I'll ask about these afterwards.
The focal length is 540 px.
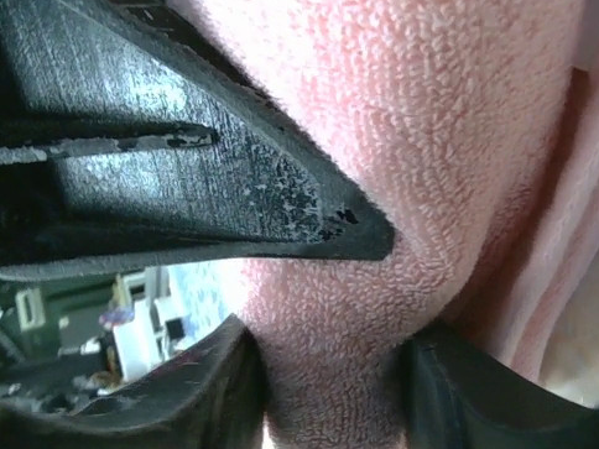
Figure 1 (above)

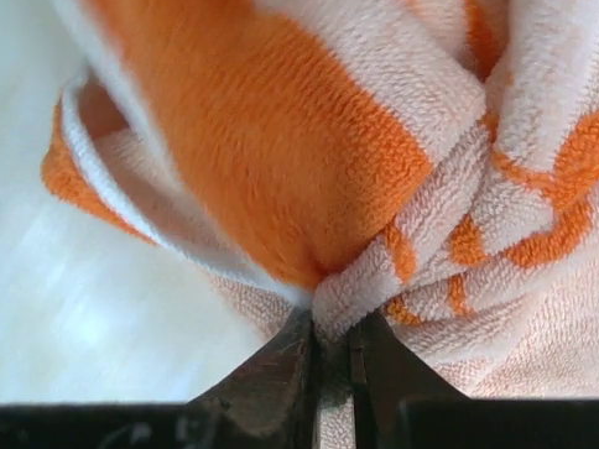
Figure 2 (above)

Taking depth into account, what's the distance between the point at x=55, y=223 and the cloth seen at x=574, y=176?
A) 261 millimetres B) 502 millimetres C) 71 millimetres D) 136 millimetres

D

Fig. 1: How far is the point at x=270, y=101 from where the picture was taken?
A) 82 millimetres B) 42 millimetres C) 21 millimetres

A

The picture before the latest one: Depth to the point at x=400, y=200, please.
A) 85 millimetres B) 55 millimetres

A

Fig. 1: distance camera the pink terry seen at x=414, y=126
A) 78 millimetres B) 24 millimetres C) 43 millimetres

A

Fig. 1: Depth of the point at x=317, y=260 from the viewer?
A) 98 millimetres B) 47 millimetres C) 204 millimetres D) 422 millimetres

A

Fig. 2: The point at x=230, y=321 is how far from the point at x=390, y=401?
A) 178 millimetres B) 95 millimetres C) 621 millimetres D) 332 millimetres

B

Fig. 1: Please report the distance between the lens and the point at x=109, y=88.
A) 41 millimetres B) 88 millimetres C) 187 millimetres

B

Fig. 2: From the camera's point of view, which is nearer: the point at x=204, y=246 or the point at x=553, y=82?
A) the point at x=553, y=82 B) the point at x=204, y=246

A

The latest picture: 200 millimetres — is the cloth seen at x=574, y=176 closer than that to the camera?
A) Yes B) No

A

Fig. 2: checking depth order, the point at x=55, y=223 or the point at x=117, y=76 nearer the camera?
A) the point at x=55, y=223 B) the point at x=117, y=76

B

